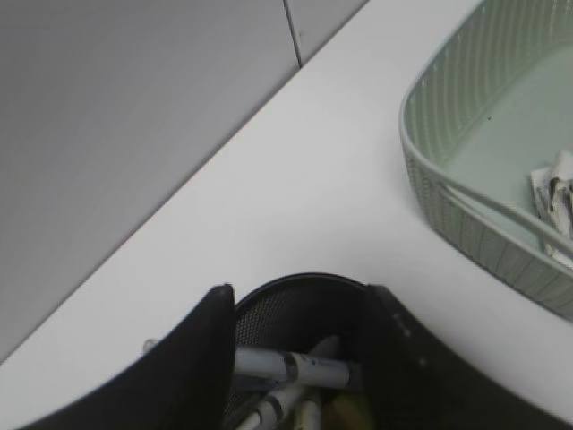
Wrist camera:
**Give the depth of the basket near (457, 225) relative to the camera. No need to be exact. Say it as you would aloud.**
two hundred five millimetres

**Give the depth of the waste paper near (557, 192) relative to the camera. No need to be exact. Say it as you would aloud.**
two hundred thirty millimetres

**Give the depth of point (547, 347) relative to the camera. No need to be exact. Say it as you would aloud.**
two hundred seventeen millimetres

**Give the depth of point (240, 252) relative to the camera. No need to be exact. Say it as you would aloud.**
two hundred seventy-four millimetres

**Give the depth of point (280, 121) relative to the camera. No need to be exact. Say it as you would aloud.**
three hundred fifteen millimetres

